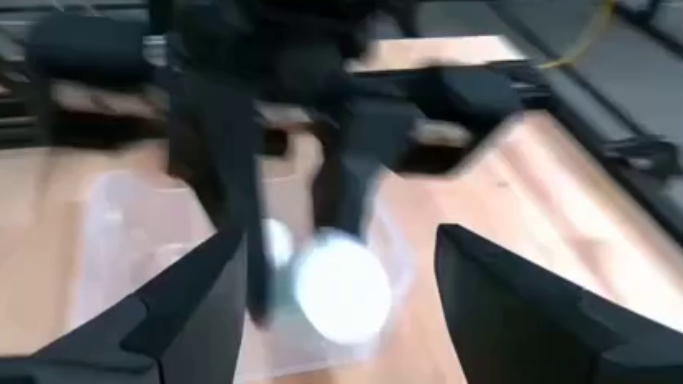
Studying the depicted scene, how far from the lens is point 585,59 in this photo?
265.5cm

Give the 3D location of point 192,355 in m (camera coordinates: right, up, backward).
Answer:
(-0.019, -0.021, -0.070)

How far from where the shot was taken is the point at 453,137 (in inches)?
8.05

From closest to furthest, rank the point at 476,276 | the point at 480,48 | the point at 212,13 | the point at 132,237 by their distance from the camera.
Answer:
the point at 476,276 → the point at 212,13 → the point at 132,237 → the point at 480,48

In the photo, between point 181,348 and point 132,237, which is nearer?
point 181,348

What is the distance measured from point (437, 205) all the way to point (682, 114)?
2343 mm

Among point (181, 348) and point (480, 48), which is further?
point (480, 48)

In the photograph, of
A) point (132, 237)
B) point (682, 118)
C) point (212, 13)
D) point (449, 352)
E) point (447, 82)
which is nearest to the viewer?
point (212, 13)

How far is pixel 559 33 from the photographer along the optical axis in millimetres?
2873

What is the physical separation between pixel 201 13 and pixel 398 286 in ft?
0.947

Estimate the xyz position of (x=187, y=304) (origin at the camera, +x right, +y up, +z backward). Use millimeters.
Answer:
(-20, -15, -70)

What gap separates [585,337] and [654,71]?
118.96 inches

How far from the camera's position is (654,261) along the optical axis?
459 millimetres

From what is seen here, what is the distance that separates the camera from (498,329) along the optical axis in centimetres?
8.2

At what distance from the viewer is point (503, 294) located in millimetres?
80

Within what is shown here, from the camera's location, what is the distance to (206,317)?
7.4cm

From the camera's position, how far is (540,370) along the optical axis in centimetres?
7.2

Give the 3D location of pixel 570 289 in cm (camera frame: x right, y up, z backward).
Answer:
(3.2, -1.4, -7.8)

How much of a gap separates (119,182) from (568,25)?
9.961 ft

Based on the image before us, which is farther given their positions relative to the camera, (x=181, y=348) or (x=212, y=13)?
(x=212, y=13)

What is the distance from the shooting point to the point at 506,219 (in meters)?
0.479

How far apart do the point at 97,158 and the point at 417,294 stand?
1.016ft

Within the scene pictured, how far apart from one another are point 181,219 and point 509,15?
295.5 centimetres
